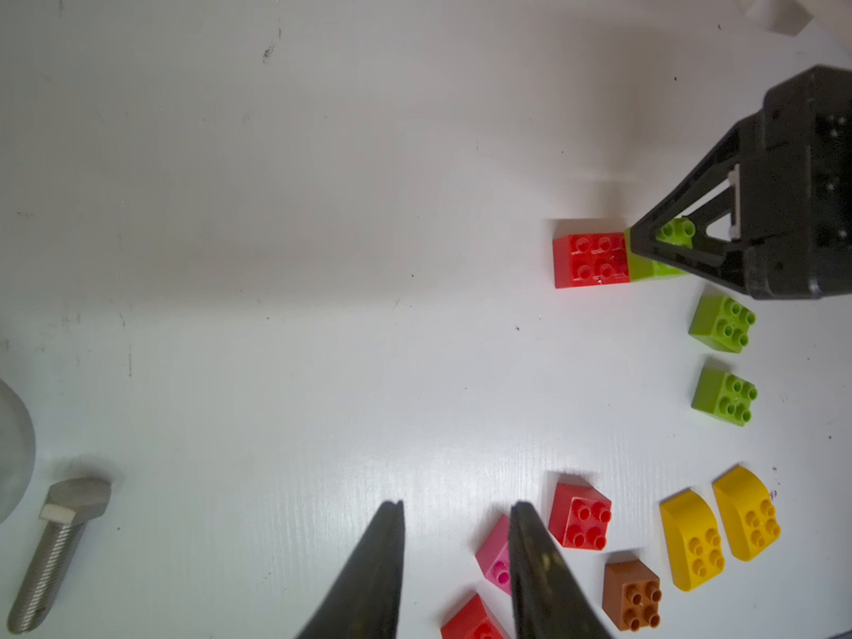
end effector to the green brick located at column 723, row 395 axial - 150 mm
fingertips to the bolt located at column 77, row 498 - 194 mm
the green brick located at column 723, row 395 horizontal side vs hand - right
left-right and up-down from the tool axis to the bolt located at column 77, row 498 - left by 178 mm / down by 58 mm
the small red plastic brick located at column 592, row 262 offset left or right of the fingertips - right by 89 mm
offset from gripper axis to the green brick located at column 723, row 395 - right by 198 mm / down by 80 mm
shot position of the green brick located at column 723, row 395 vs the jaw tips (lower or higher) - higher
